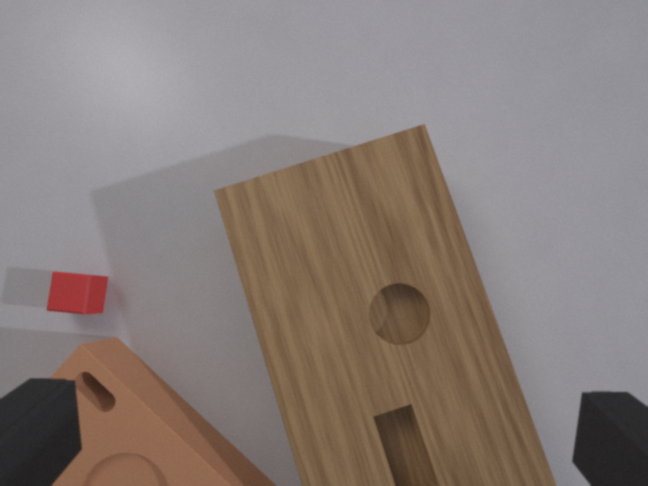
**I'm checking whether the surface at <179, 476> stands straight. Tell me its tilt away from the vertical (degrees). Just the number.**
90

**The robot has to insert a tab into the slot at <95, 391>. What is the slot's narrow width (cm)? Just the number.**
1.1

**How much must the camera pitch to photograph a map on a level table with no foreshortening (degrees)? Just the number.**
7

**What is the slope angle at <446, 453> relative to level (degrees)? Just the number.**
0

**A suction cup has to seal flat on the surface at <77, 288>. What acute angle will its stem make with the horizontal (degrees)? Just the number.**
90

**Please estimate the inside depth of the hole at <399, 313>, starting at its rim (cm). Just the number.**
1.2

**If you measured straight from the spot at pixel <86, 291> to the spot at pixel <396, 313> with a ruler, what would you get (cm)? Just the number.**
18.0

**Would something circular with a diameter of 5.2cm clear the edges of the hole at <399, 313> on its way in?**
No.

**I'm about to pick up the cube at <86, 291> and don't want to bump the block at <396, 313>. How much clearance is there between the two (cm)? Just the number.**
8.8

